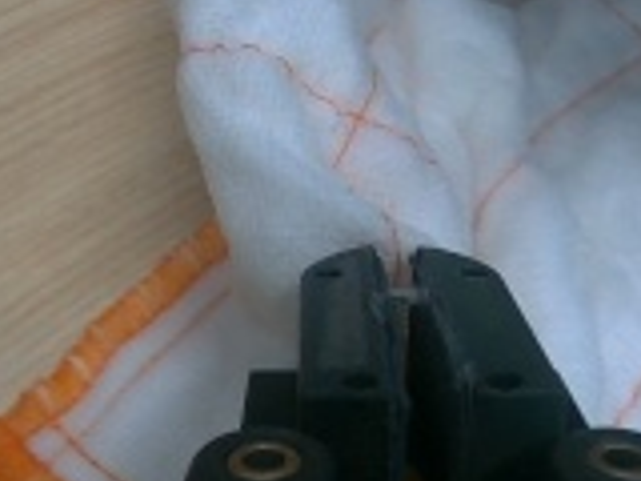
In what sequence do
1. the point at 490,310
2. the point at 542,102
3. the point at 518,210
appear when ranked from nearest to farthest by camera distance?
the point at 490,310 < the point at 518,210 < the point at 542,102

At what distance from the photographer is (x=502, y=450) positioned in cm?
7.5

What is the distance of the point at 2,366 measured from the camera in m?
0.128

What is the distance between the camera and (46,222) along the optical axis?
0.141 metres

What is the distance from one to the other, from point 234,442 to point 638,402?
58 millimetres

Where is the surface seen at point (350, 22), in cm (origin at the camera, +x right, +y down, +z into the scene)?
(0.4, -3.1, 12.7)

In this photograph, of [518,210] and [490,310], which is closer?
[490,310]

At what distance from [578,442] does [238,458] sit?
0.094 ft

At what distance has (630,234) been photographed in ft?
0.419

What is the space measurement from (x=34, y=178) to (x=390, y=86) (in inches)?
2.44

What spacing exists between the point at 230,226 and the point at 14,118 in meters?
0.064

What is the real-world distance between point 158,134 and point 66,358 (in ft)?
0.144

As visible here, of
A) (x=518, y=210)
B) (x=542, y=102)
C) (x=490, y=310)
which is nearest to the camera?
(x=490, y=310)

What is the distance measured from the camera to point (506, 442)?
0.244 ft

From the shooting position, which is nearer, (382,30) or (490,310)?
(490,310)

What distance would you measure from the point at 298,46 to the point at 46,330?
0.057m

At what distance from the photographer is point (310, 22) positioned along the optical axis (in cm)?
12.3

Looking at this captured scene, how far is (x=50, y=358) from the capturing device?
12.8 cm

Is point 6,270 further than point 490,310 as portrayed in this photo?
Yes

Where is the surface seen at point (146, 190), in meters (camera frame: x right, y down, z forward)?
(-0.029, -0.008, 0.145)

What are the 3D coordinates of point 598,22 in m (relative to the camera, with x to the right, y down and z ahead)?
(0.050, -0.039, 0.160)

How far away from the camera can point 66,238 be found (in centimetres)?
14.0

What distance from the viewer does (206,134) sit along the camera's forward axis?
0.112 m
